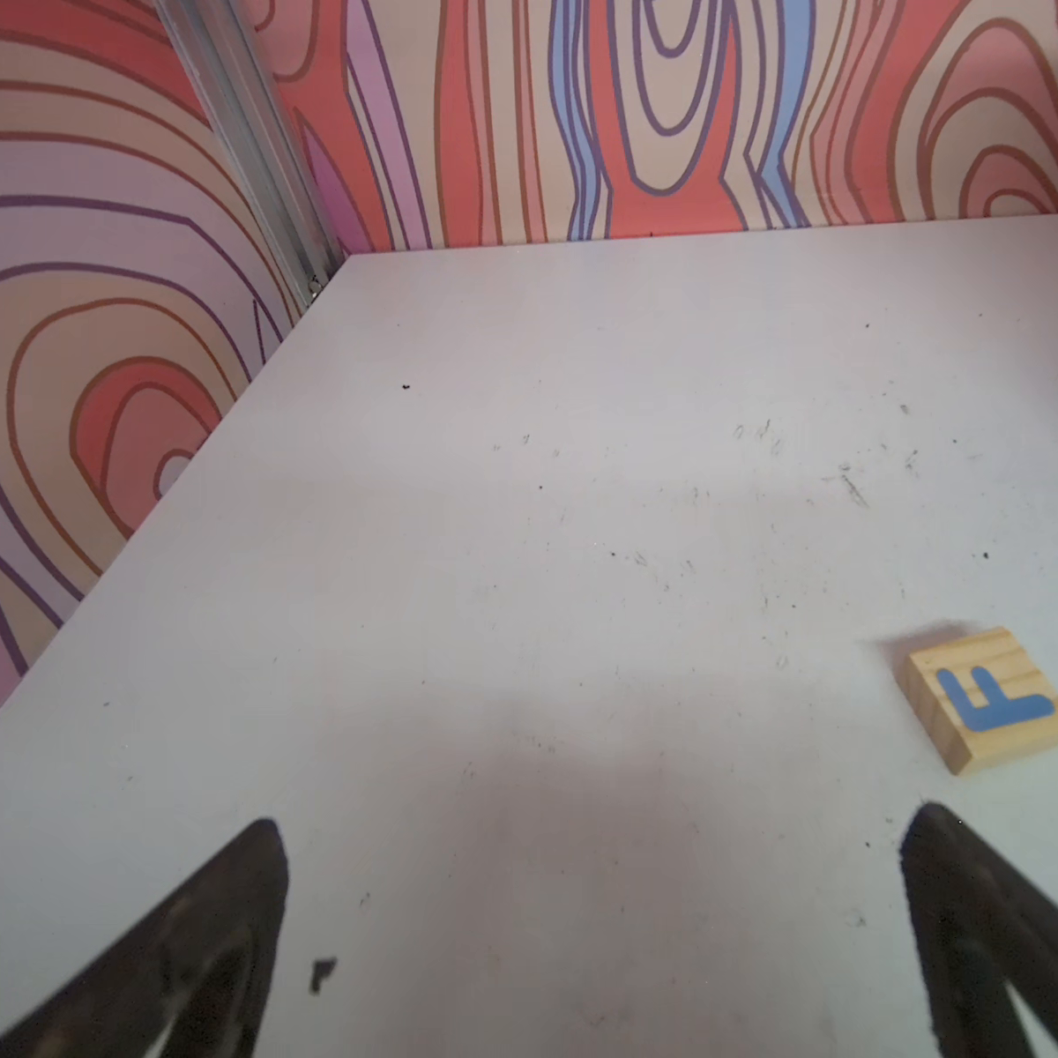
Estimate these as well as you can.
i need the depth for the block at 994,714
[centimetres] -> 15.3 cm
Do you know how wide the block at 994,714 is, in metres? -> 0.032 m
